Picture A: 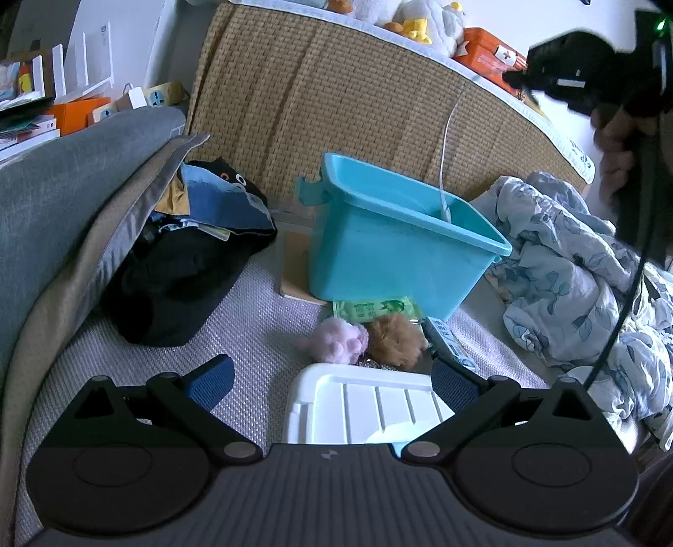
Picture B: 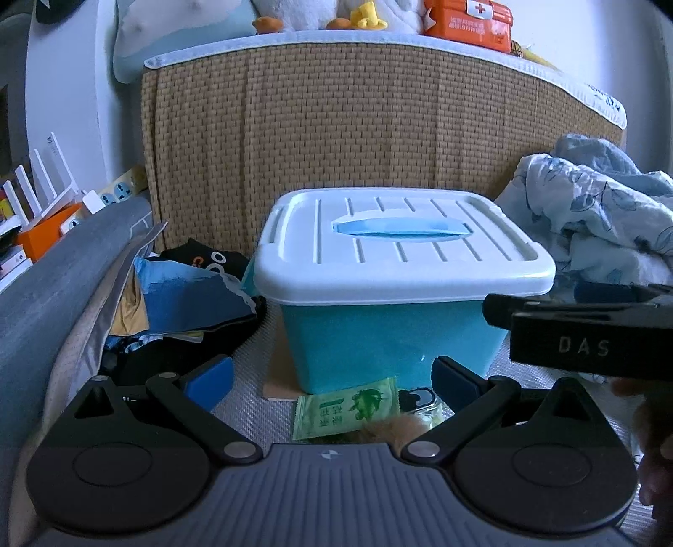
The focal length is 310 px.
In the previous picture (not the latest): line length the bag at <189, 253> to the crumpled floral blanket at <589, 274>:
62.4 centimetres
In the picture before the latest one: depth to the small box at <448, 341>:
35.1 centimetres
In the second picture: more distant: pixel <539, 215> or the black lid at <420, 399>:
pixel <539, 215>
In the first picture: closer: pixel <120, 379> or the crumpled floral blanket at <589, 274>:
pixel <120, 379>
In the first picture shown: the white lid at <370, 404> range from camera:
27.2 centimetres
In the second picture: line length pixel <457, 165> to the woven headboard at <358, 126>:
19.5 centimetres
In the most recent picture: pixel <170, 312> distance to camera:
34.5 centimetres
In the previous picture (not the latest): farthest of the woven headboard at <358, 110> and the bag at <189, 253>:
the woven headboard
